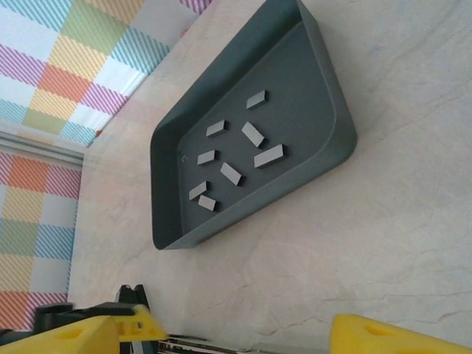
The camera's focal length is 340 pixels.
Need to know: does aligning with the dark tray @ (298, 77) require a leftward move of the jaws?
No.
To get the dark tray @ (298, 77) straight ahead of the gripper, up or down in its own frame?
Up.
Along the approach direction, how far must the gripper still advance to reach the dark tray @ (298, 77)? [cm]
28.1 centimeters.
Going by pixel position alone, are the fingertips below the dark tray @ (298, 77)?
Yes.
